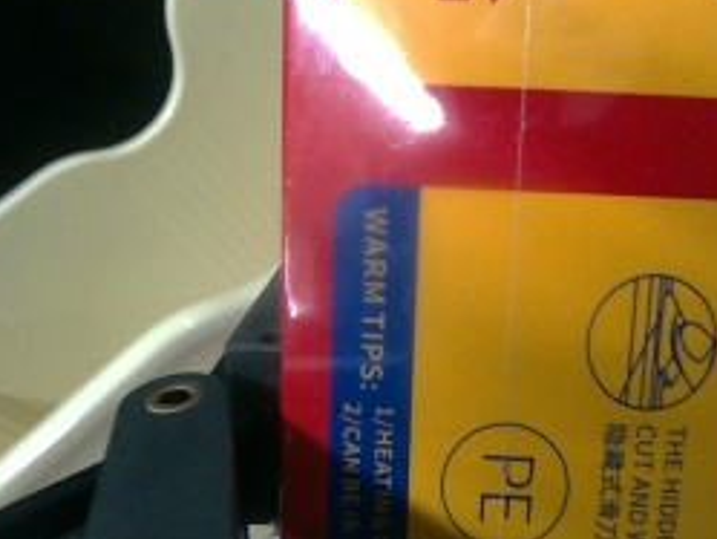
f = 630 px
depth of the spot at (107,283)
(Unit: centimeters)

36.5 cm

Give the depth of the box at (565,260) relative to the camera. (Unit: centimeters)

6.4 cm

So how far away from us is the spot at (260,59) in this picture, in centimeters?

35.3 cm

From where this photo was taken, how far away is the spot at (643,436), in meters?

0.066 m

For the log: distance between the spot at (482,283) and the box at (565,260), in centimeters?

0.9 cm

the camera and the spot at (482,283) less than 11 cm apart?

yes

